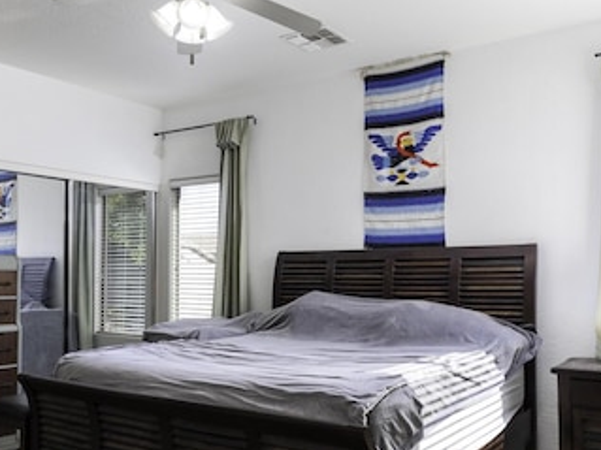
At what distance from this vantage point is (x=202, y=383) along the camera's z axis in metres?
2.72

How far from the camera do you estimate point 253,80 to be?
5.48 metres

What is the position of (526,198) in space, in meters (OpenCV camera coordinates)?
(1.49, -0.17, 4.40)

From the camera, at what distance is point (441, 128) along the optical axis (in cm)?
477

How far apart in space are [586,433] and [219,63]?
11.5 ft

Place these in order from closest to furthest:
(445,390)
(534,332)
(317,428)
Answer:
(317,428), (445,390), (534,332)

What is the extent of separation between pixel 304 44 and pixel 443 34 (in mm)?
1001

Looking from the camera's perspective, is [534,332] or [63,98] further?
[63,98]

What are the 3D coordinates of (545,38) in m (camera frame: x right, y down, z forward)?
(1.59, -1.20, 4.41)

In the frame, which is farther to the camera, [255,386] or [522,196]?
[522,196]

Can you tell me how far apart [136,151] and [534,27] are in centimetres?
355

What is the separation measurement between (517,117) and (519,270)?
1.02m

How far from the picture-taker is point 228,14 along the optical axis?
4.16 meters

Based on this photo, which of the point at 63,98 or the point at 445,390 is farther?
the point at 63,98

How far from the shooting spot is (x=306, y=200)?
5398mm

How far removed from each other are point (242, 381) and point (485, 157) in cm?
267

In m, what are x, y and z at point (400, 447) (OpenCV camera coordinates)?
(0.36, 0.81, 2.37)

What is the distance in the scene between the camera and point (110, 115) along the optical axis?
5.96m

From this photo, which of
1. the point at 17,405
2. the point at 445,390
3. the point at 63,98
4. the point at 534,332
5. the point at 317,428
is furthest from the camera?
the point at 63,98

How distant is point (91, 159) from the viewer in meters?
5.75

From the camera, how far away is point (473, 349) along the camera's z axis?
11.7ft

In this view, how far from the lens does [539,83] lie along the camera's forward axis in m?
4.41

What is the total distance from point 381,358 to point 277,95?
2975mm
